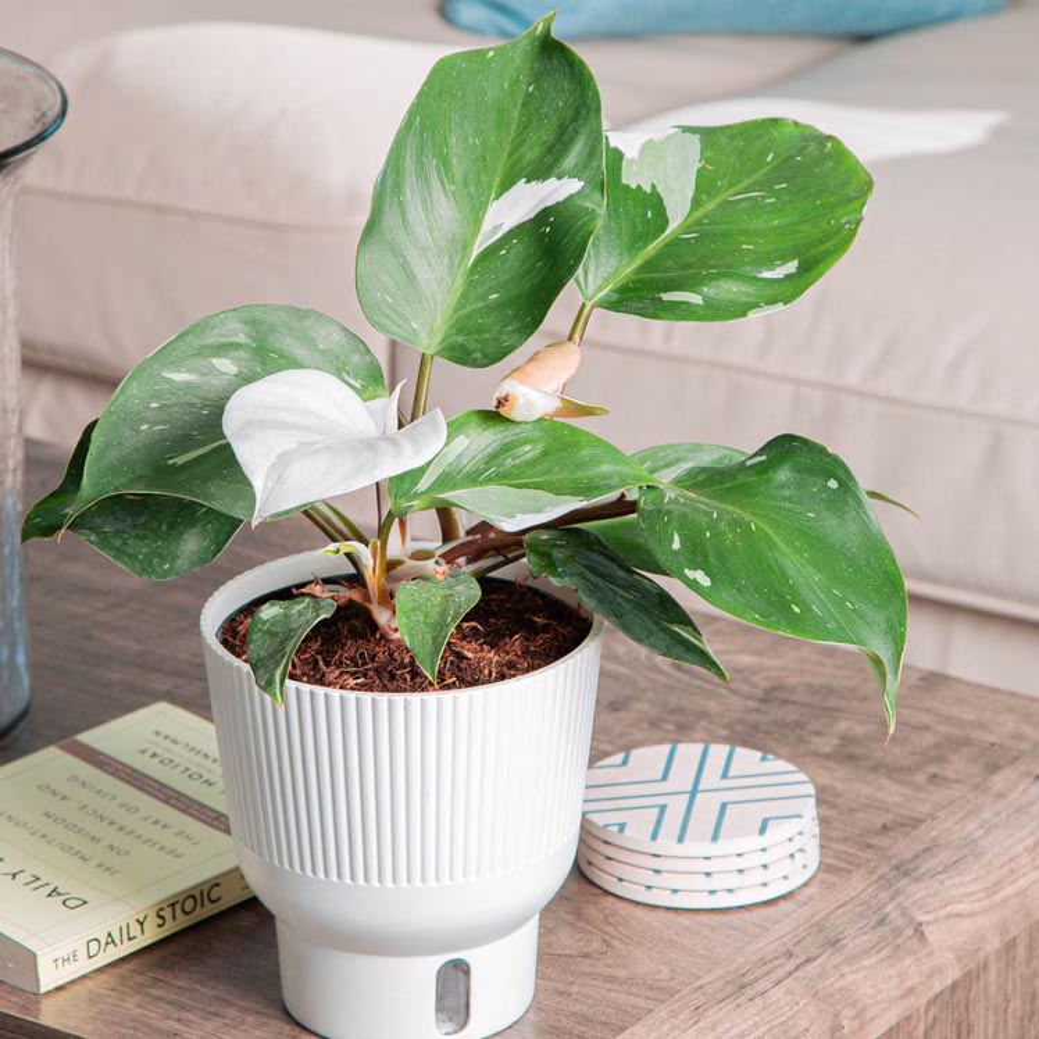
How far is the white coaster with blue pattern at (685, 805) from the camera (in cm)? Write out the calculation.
Edge pixels: (584, 798), (815, 798)
Physical size ≈ 9.9 cm
Size in pixels = 815 − 584 = 231 px
Focal length ≈ 4040 px
Distance = focal length × physical size / size in pixels = 4040 × 9.9 / 231 = 173.1 cm
